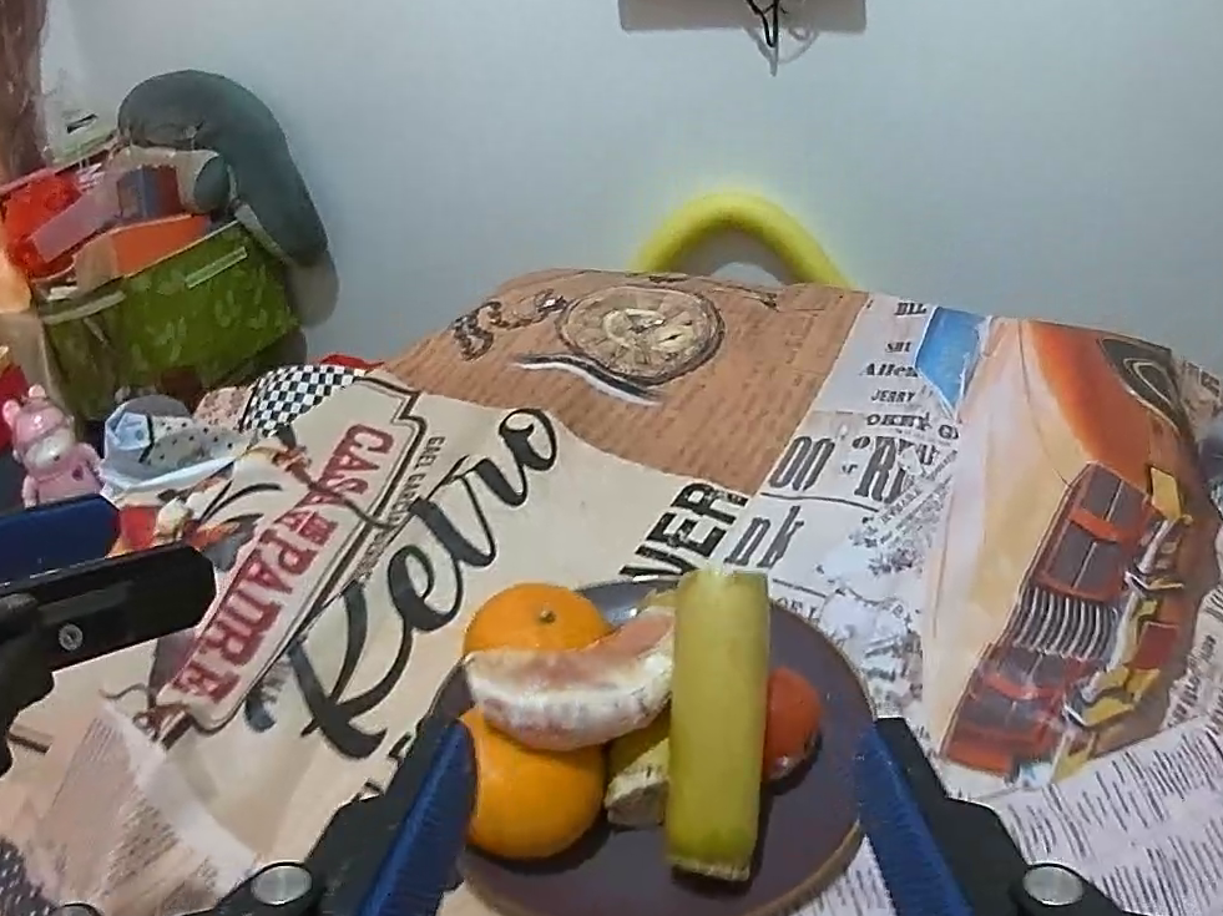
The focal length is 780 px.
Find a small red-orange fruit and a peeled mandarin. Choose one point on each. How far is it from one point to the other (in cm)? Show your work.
Small red-orange fruit: at (792, 713), depth ≈ 29.5 cm
Peeled mandarin: at (574, 696), depth ≈ 26.5 cm
Offset in the image plane ≈ 8.3 cm
Depth offset = 29.5 - 26.5 = 3.0 cm
Distance = sqrt(offset in the image plane^2 + depth offset^2) = sqrt(8.3^2 + 3.0^2) = 8.8 cm
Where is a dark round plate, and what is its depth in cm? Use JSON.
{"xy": [805, 841], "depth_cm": 27.7}
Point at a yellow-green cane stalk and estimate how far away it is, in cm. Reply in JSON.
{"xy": [719, 718], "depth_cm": 26.3}
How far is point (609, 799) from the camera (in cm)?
28.4
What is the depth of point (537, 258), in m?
1.41
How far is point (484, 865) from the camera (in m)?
0.27
